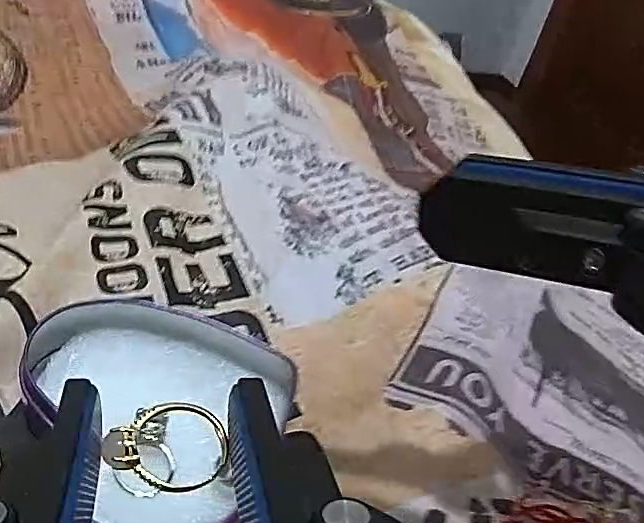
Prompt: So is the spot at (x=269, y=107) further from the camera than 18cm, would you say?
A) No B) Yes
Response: B)

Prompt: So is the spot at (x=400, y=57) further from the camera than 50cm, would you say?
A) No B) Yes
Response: B)

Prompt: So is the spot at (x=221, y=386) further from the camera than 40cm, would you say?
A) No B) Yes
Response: A)

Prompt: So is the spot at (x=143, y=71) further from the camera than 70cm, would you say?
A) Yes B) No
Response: B)

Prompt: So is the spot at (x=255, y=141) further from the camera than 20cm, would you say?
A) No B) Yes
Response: B)

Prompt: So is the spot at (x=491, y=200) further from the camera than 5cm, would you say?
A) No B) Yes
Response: B)

